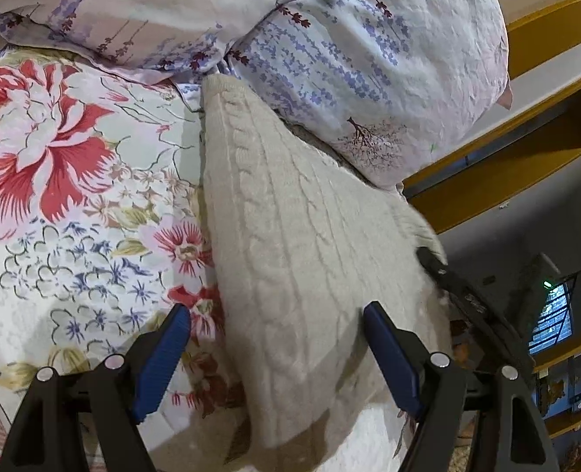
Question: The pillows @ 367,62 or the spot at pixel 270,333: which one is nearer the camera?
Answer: the spot at pixel 270,333

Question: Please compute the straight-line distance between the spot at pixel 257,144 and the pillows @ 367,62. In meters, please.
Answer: 0.185 meters

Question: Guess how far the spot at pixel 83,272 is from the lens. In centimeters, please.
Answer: 8.6 centimeters

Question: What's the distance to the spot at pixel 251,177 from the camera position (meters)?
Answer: 0.133 meters

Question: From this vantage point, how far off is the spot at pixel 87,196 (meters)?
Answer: 0.099 meters

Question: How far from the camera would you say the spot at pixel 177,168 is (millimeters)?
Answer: 147 millimeters

